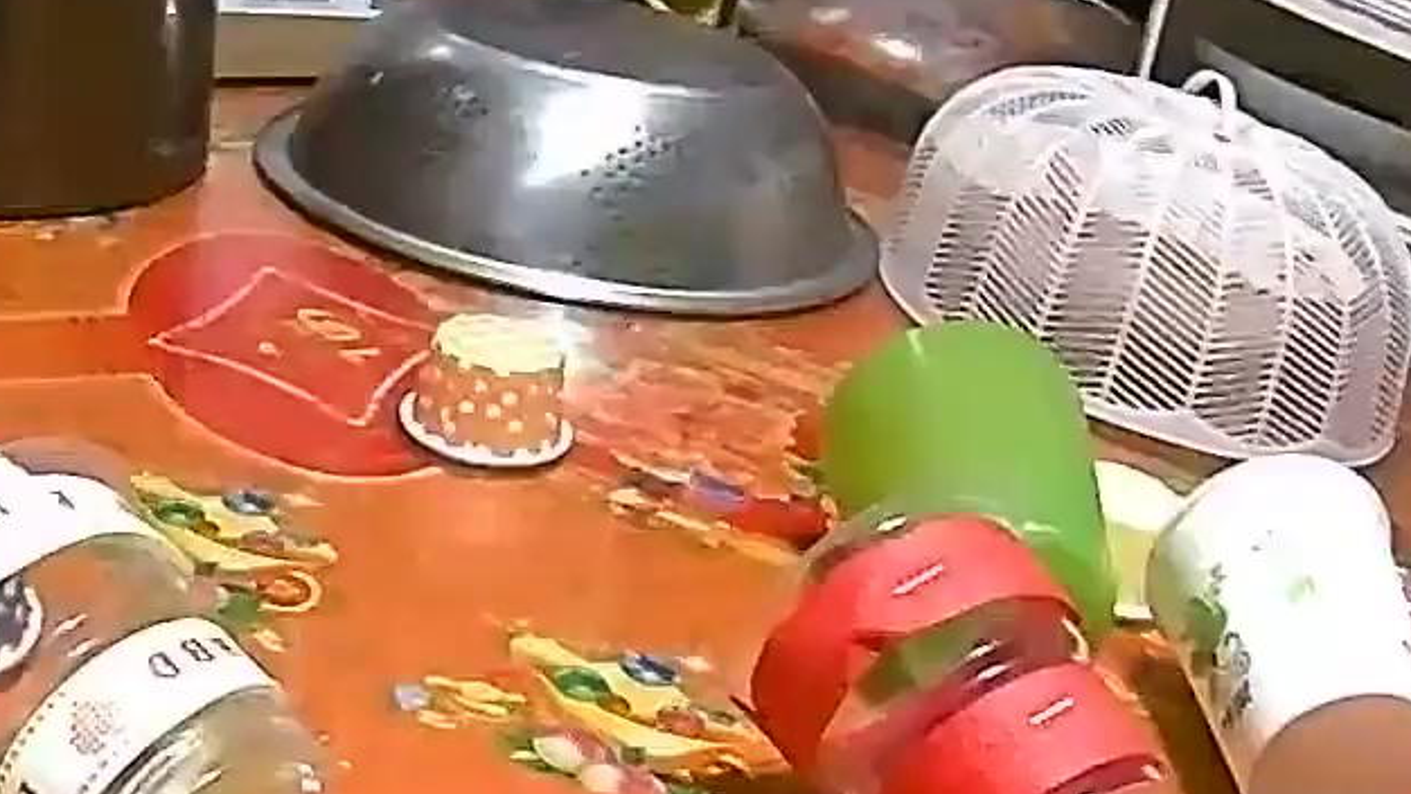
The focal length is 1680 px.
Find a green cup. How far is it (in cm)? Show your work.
Pixel: (954, 422)
Endpoints: (844, 382), (1099, 503)
Apparent span = sqrt((1099 - 844)^2 + (503 - 382)^2) = 282 px
Physical span: about 7.4 cm
Distance = focal length * physical span / apparent span = 1680 * 7.4 / 282 = 44.1 cm
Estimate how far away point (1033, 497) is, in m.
0.39
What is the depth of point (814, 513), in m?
0.49
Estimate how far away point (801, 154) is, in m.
0.66
